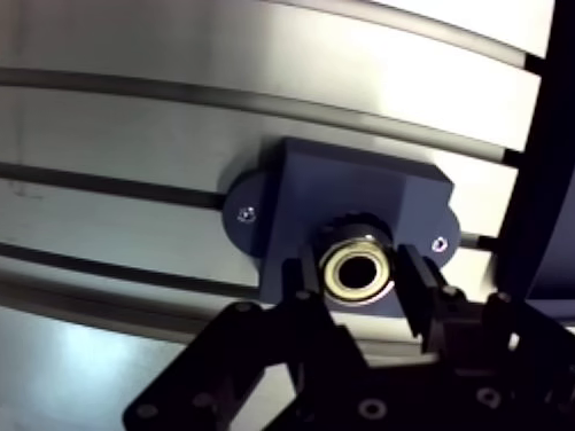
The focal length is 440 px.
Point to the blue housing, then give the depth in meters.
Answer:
[370, 195], 0.182 meters

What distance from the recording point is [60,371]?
240mm

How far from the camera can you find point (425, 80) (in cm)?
18.5

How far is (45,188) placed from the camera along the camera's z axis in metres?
0.200

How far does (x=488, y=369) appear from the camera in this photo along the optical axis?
0.091m

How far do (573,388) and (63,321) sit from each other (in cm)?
24.1

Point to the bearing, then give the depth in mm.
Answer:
(356, 266), 180 mm

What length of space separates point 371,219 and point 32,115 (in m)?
0.166

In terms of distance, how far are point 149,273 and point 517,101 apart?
21.0 cm

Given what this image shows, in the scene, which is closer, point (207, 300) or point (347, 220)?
point (347, 220)

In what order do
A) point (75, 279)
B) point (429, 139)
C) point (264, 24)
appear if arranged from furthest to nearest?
point (75, 279), point (429, 139), point (264, 24)

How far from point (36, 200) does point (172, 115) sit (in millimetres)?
89

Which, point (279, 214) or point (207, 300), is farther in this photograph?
point (207, 300)

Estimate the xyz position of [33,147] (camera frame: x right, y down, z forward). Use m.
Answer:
(-0.125, -0.034, 0.190)

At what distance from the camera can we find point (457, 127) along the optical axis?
0.195 meters

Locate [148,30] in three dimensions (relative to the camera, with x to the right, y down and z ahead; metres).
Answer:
(-0.059, -0.080, 0.171)

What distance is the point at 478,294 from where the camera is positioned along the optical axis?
0.786 ft

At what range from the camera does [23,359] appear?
0.772ft

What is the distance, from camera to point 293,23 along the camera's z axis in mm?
173
